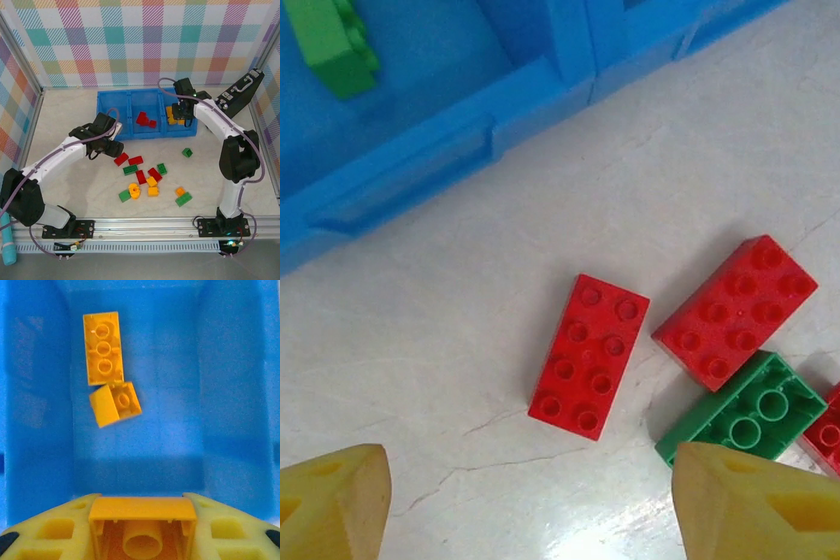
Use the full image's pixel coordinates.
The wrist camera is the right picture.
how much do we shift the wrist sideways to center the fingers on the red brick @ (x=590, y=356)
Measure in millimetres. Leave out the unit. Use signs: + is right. 26
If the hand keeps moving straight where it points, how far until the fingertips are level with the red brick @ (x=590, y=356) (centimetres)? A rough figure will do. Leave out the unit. 10
